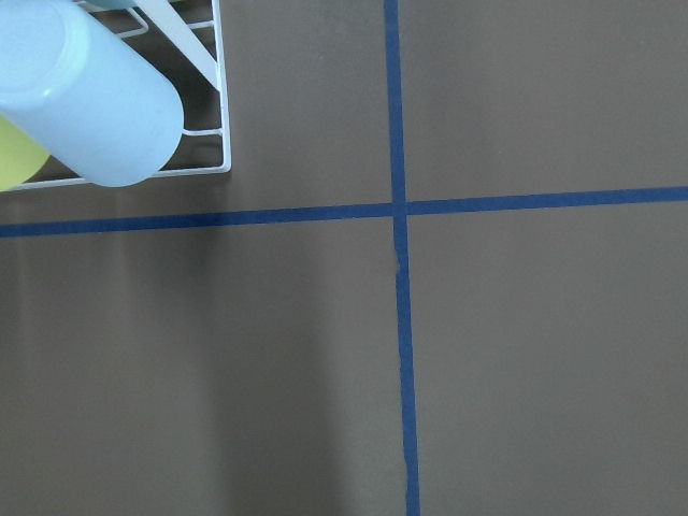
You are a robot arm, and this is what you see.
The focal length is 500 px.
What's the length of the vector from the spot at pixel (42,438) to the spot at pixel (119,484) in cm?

6.9

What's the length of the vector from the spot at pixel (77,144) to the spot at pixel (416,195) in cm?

21.6

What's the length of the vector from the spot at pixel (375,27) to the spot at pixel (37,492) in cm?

43.0

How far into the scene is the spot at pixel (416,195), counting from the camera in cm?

35.7

